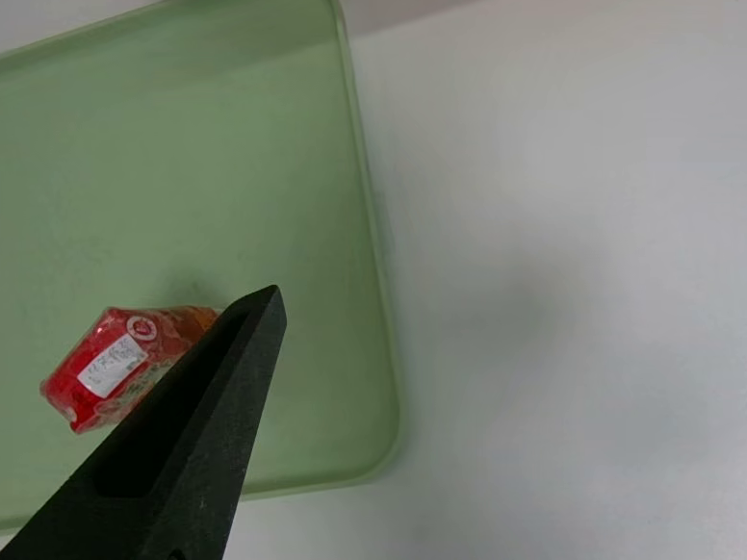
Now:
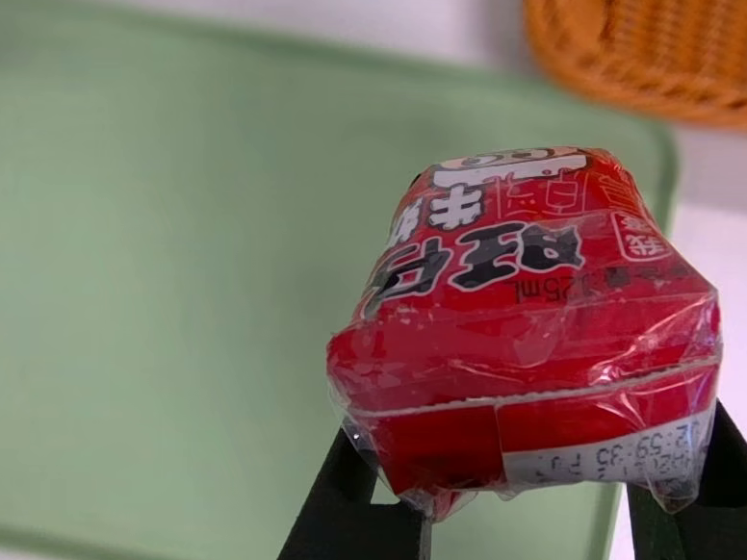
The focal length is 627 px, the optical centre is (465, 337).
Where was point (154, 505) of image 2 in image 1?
[44, 465]
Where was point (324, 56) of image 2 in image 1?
[58, 55]
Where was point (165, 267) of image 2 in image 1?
out of view
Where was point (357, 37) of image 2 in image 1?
[77, 29]
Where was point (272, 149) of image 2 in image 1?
[45, 145]
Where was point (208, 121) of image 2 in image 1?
out of view
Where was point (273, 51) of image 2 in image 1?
[22, 70]
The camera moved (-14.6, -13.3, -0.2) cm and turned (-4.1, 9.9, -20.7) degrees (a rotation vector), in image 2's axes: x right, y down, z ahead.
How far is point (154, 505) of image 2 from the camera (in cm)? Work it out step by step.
Match in image 1: (44, 465)
Lens distortion: small
With the camera's turn undone = (44, 465) rotated by (4.1, -9.9, 20.7) degrees = (-146, 235)
Shift in x = -146 - 154 = -300 px
Pixels from centre = -146 - 465 = -611 px
Depth = (focal length * move right - pixels from centre * move ahead) / shift = (627 * (-14.6) - (-611) * (-0.2)) / (-300) = (-9154.2 - 122.2) / (-300) = -9276.4 / (-300) = 30.9 cm
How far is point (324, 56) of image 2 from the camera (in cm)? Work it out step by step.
Match in image 1: (58, 55)
Lens distortion: small
With the camera's turn undone = (58, 55) rotated by (4.1, -9.9, 20.7) degrees = (27, -213)
Shift in x = 27 - 324 = -297 px
Pixels from centre = 27 - 465 = -438 px
Depth = (focal length * move right - pixels from centre * move ahead) / shift = (627 * (-14.6) - (-438) * (-0.2)) / (-297) = (-9154.2 - 87.6) / (-297) = -9241.8 / (-297) = 31.1 cm
